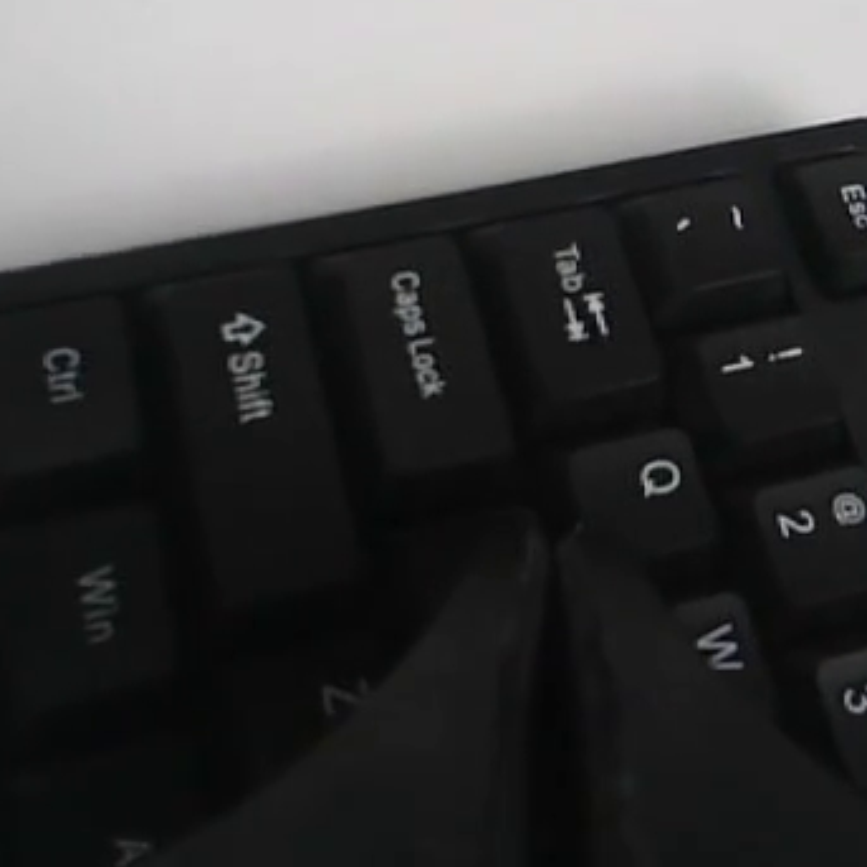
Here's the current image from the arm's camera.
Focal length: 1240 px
Is the keyboard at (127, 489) within a radius of 0.1 metres around the gripper fingertips? Answer: yes
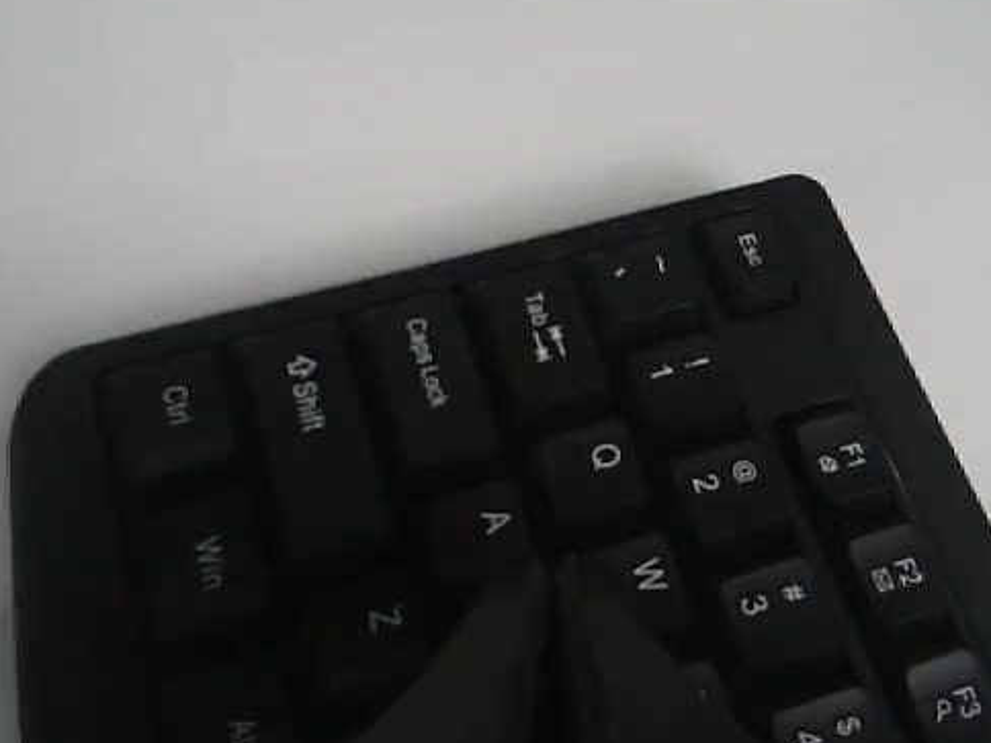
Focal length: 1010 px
Is the keyboard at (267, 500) within a radius of 0.02 metres around the gripper fingertips? Answer: no
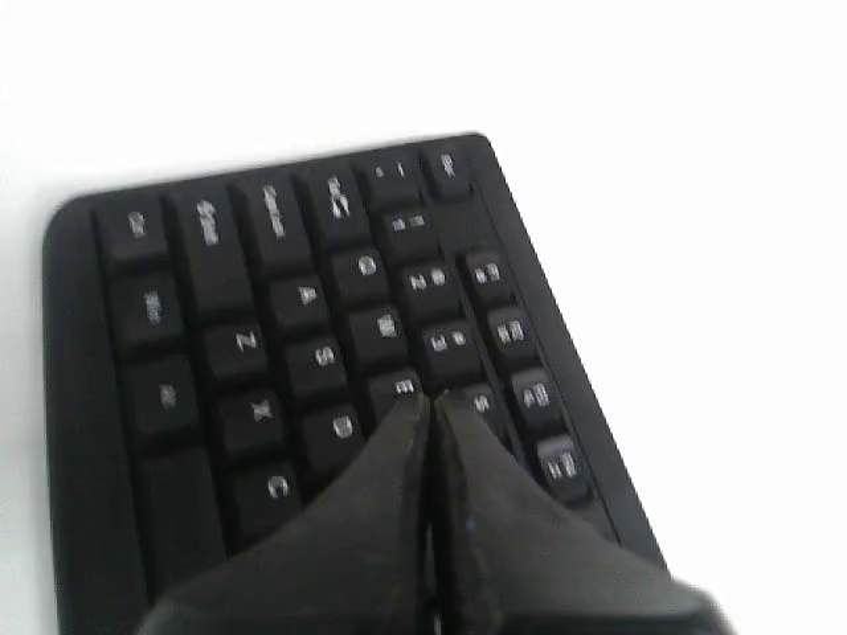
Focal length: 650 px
Is the keyboard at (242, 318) within a radius of 0.04 metres around the gripper fingertips? Answer: no
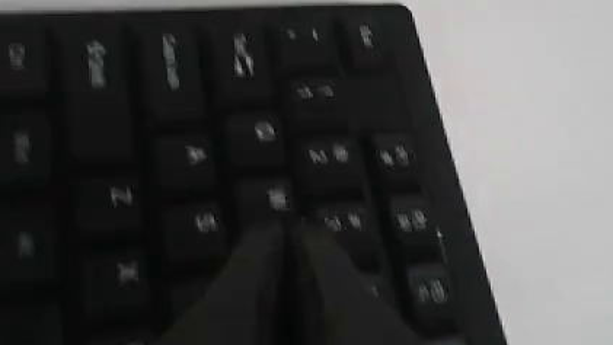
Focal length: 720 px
Is the keyboard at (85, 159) within a radius of 0.1 metres around the gripper fingertips? Answer: yes
